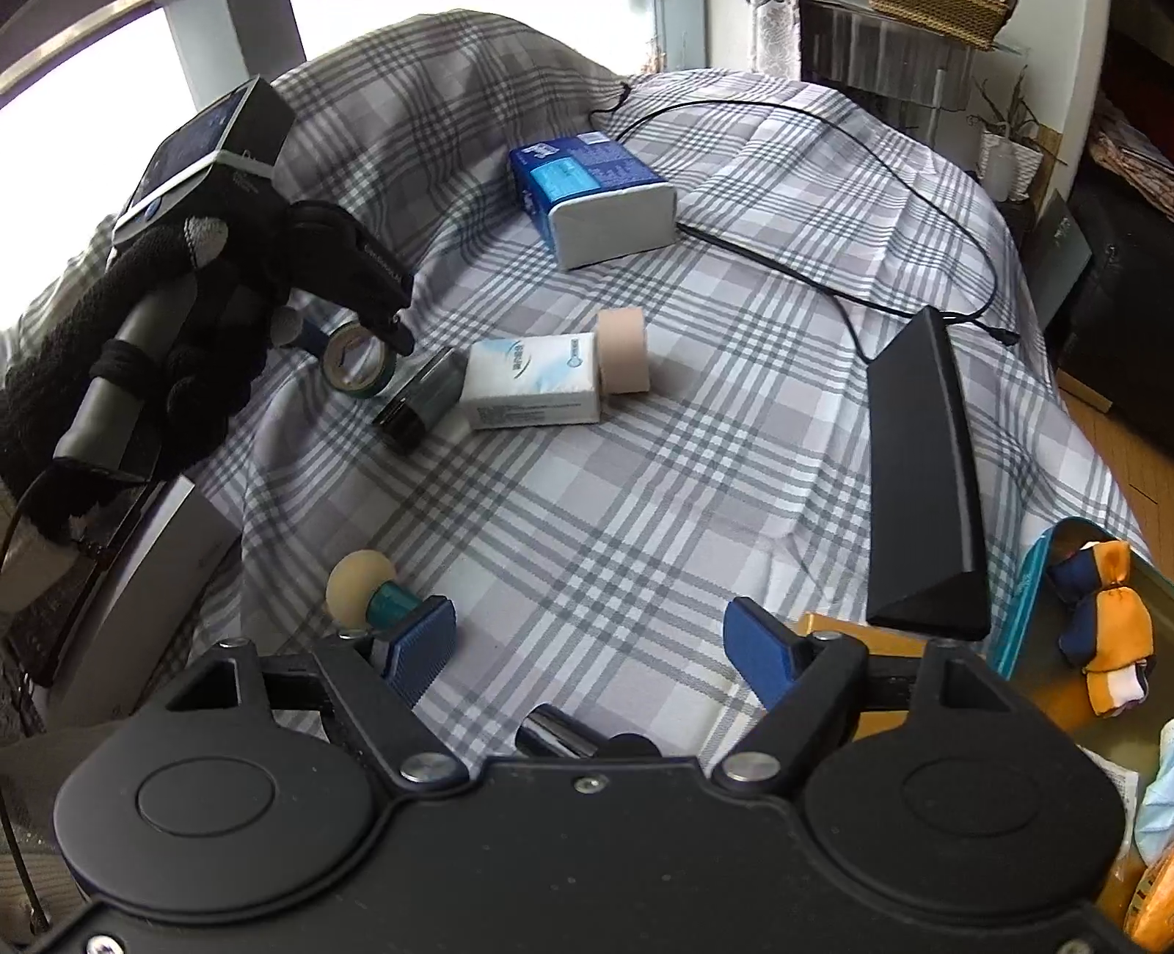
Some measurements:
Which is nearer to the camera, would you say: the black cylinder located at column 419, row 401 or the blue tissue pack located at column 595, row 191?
the black cylinder
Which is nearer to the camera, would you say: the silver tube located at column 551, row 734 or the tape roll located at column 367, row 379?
the silver tube
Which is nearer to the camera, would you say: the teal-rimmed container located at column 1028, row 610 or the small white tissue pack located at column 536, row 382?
the teal-rimmed container
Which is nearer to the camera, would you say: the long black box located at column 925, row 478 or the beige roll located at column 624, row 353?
the long black box
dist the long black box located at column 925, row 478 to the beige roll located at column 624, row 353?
162 mm
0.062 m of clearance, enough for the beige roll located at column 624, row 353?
yes
